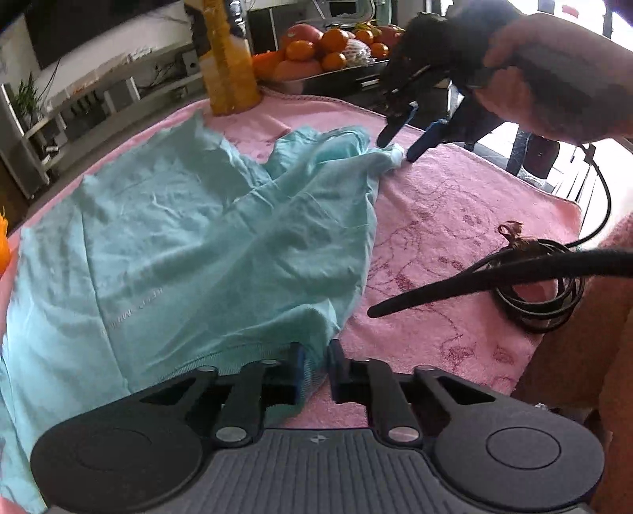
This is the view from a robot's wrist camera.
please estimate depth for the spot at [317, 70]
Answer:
~15.2 inches
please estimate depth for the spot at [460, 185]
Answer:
~9.6 inches
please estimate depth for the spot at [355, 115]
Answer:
~13.8 inches
